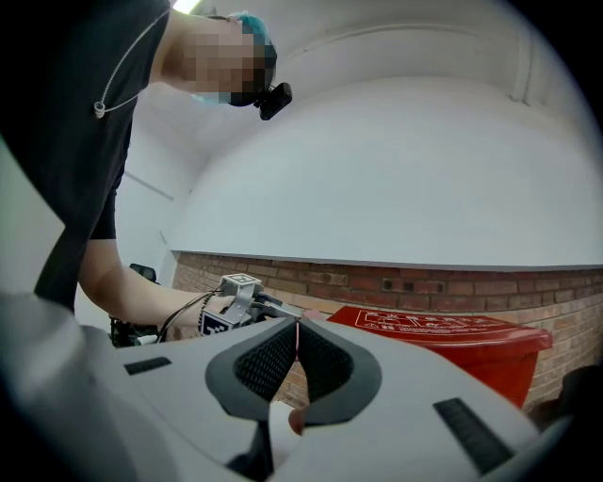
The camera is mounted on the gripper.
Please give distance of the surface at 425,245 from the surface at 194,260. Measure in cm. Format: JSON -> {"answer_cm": 177.0}
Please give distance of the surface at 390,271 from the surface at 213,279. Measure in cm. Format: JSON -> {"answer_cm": 116.9}
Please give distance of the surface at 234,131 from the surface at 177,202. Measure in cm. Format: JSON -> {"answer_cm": 133.6}
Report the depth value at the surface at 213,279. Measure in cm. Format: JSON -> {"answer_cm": 101.7}
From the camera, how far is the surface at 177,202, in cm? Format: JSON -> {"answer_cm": 166.8}
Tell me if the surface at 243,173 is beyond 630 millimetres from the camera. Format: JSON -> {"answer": true}
